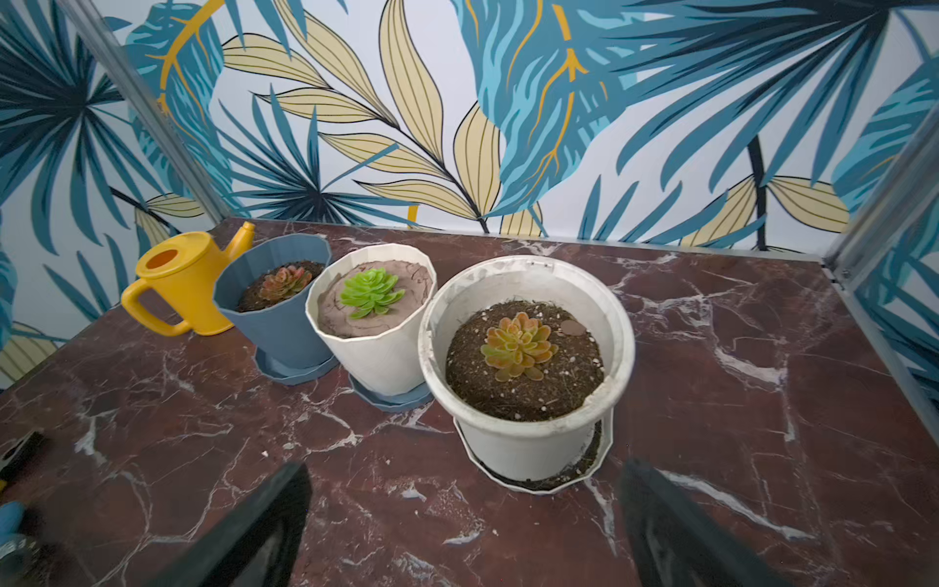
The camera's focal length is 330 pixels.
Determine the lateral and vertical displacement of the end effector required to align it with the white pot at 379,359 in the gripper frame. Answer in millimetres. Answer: In the gripper's frame, pointing the fingers straight at the white pot at 379,359 calls for a shift of 82 mm to the left and 113 mm down.
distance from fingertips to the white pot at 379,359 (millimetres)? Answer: About 240 mm.
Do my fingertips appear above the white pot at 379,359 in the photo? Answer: No.
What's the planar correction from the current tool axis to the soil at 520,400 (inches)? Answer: To line the gripper up with the soil at 520,400 in its own frame, it should move 1.8 in to the right and 4.3 in down.
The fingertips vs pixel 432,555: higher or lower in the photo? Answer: In the photo, the fingertips appear higher than pixel 432,555.
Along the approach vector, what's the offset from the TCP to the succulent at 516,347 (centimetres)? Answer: Estimated 16.7 cm.
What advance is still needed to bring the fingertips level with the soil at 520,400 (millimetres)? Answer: 141 mm from the fingertips.
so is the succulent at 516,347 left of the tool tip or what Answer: no
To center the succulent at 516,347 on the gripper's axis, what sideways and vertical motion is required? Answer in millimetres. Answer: In the gripper's frame, pointing the fingers straight at the succulent at 516,347 calls for a shift of 45 mm to the right and 78 mm down.
